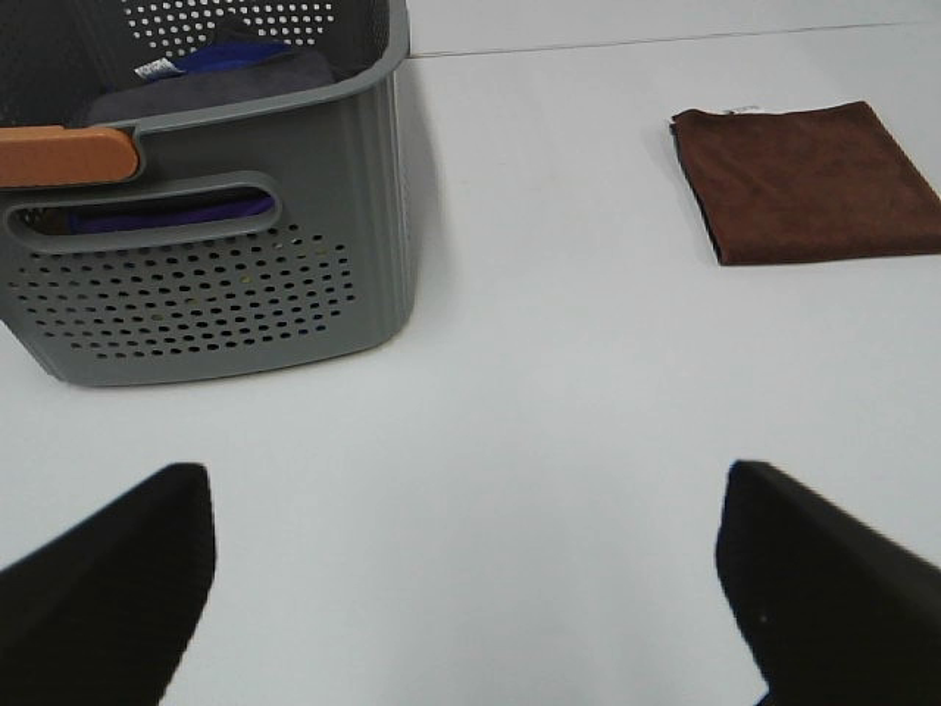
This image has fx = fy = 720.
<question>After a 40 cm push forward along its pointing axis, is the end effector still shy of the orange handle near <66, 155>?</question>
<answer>nope</answer>
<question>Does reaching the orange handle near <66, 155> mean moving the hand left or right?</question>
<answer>It's left for the orange handle near <66, 155>.</answer>
